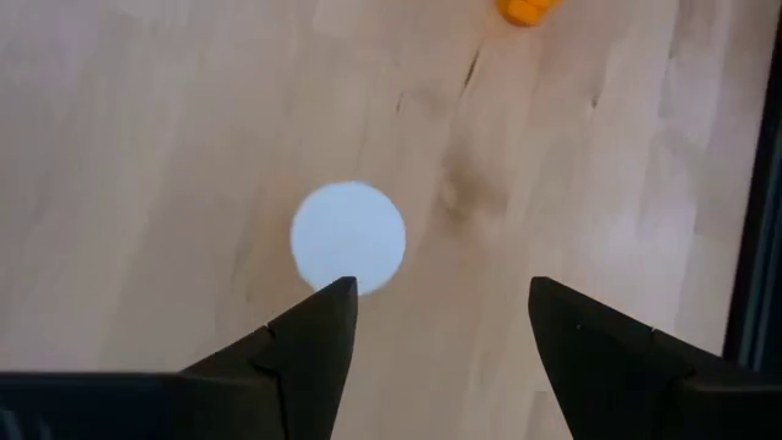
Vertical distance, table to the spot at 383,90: 0 millimetres.
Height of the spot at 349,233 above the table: 64 millimetres.
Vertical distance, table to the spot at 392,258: 64 millimetres.
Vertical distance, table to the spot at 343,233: 64 millimetres.
